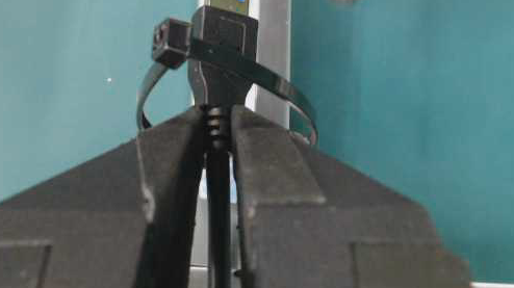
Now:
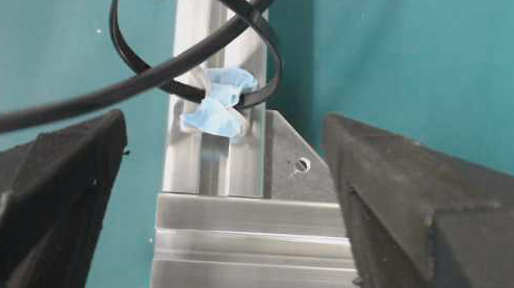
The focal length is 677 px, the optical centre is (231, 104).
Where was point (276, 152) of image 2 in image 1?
hidden
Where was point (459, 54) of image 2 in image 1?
[483, 107]
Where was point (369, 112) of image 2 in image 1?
[392, 170]
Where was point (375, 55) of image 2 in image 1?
[396, 108]
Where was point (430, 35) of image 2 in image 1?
[453, 87]
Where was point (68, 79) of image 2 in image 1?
[76, 133]
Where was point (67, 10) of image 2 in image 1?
[75, 58]
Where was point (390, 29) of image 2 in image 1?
[412, 80]
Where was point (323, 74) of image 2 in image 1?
[343, 128]
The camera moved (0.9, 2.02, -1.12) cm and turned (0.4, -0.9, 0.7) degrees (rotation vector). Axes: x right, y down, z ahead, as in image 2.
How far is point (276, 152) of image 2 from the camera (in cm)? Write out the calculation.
Same point in image 1: hidden, so can't triangulate
Depth ≈ 20.1 cm
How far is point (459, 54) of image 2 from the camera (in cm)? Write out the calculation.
Same point in image 1: (483, 107)
Lens distortion: small
Without the rotation = (483, 107) rotated by (-0.4, 0.9, -0.7) degrees = (495, 109)
Parallax in y = 109 − 54 = 55 px
Pixels from centre = 109 − 104 = 5 px
Depth = (focal length × move down − pixels from centre × move ahead) ÷ parallax = (677 × 2.02 − 5 × (-1.12)) ÷ 55 = (1367.54 − (-5.6)) ÷ 55 = 1373.14 ÷ 55 = 25.0 cm
